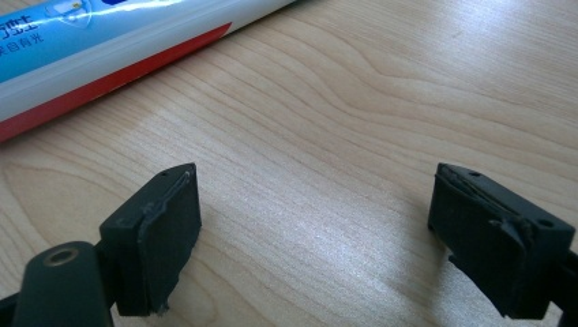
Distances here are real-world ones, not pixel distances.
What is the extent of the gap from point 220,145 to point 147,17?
5.9cm

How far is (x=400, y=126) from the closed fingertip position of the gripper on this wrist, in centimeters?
4.5

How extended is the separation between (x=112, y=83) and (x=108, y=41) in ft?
0.06

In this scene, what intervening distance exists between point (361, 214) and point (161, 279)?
0.07m

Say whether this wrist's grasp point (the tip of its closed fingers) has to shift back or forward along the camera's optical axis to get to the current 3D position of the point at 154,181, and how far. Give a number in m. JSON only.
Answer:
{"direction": "back", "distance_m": 0.035}

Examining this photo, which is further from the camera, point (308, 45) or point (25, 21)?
point (308, 45)

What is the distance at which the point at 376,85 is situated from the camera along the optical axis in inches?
5.28

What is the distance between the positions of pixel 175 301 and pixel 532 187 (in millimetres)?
132

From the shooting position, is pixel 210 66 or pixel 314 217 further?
pixel 210 66

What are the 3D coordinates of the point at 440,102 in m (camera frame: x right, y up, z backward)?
(0.067, 0.026, -0.129)

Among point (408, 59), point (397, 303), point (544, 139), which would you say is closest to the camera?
point (397, 303)

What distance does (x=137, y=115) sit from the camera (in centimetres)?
12.7

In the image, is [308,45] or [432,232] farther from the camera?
[308,45]

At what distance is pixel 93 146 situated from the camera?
12.0 cm

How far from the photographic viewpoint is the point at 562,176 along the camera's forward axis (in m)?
0.11

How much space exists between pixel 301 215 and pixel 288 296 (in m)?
0.03

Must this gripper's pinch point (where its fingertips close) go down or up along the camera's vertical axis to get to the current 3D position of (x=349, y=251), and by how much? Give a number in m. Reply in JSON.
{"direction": "down", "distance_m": 0.023}

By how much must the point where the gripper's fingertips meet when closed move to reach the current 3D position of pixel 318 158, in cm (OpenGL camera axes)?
(0.3, 0.8, -0.4)

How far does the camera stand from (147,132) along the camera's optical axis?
123mm

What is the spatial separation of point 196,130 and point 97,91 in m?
0.04

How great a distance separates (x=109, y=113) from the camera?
0.13m

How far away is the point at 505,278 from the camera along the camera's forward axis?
0.06 meters

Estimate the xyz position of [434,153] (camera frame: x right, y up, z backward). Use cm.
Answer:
(5.8, 0.4, -11.7)

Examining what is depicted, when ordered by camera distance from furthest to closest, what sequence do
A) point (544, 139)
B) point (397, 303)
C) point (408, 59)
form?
1. point (408, 59)
2. point (544, 139)
3. point (397, 303)

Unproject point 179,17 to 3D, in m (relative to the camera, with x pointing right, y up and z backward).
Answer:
(-0.046, 0.061, -0.124)

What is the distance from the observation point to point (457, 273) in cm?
9.6

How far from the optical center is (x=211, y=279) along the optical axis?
0.10 m
